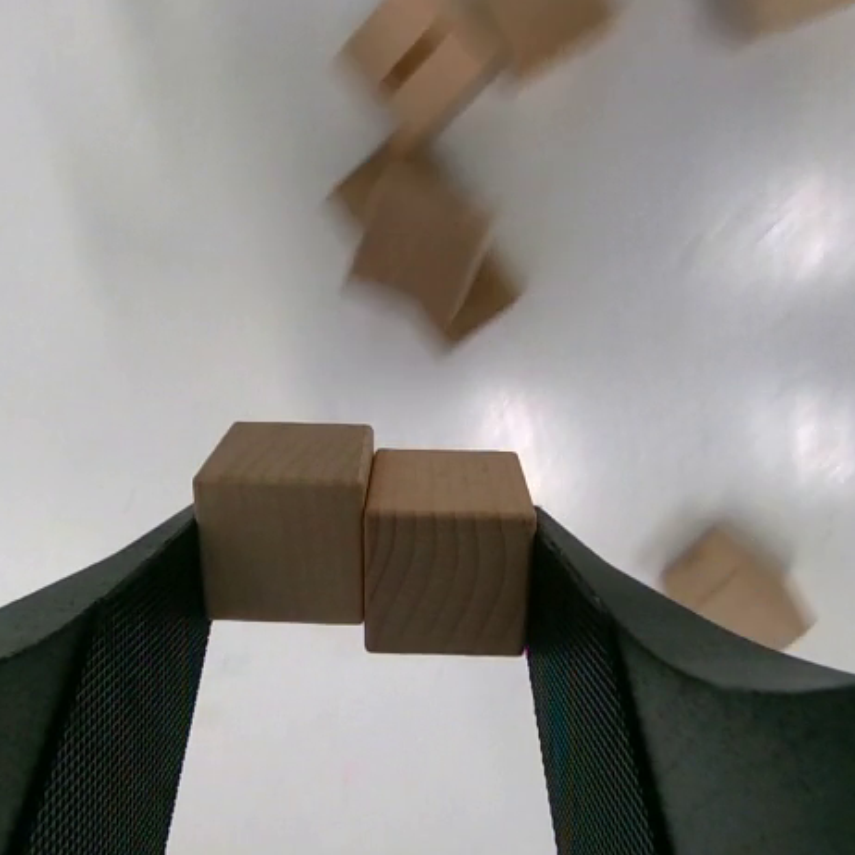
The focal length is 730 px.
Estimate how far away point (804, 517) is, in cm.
23.2
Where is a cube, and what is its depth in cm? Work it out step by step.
Pixel: (419, 50)
Endpoints: (366, 20), (460, 106)
Span in the image = √((460 - 366)² + (106 - 20)²) = 127 px
Physical span ≈ 3.2 cm
Distance from the camera = focal length × physical span / span in the image = 730 × 3.2 / 127 = 18.4 cm
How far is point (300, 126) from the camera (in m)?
0.220
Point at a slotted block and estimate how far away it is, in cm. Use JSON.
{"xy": [726, 582], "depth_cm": 21.4}
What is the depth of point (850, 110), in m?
0.191
